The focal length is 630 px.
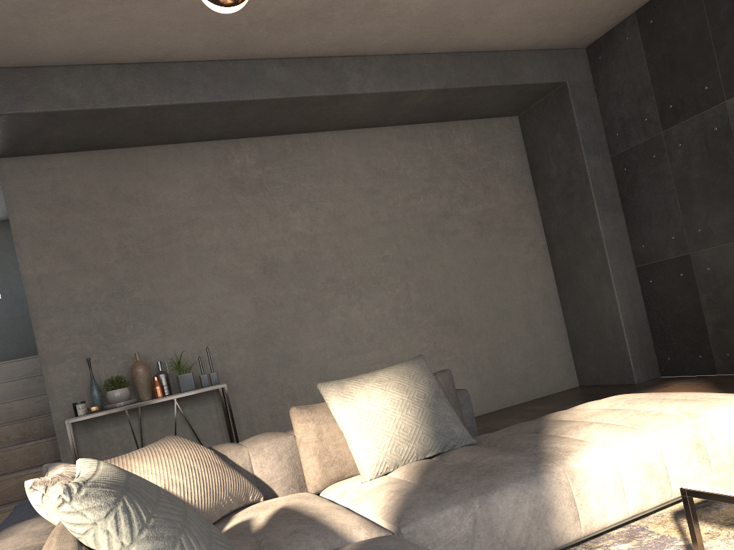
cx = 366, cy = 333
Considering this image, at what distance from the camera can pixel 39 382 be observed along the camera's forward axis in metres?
5.48

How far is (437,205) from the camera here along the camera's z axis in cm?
586

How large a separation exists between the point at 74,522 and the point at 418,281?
4863 millimetres

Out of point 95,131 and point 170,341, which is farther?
point 170,341

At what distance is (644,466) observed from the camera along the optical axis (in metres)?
2.26

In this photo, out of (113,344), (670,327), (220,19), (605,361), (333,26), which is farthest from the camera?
(605,361)

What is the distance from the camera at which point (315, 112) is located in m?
5.01

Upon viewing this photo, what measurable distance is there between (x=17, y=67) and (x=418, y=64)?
2.86 meters

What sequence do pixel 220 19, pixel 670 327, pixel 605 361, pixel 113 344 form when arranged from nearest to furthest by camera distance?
pixel 220 19 < pixel 113 344 < pixel 670 327 < pixel 605 361

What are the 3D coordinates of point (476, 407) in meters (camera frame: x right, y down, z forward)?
(1.00, 0.68, 5.81)

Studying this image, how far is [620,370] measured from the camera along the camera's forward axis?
572 cm

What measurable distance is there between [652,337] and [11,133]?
5322 mm

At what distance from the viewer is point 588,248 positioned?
19.0 ft

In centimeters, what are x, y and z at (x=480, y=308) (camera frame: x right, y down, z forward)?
(106, -23, 593)

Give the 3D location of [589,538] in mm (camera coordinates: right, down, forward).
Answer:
(810, 750, 2304)

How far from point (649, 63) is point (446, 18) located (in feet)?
5.96

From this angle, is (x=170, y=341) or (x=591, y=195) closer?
(x=170, y=341)

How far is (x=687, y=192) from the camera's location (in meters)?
5.07

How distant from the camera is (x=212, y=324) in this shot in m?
5.00

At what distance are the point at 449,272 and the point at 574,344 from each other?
1485 millimetres

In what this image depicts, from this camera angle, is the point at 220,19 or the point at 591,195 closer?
the point at 220,19

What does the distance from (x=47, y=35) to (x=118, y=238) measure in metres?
1.50

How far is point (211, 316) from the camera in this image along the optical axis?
197 inches
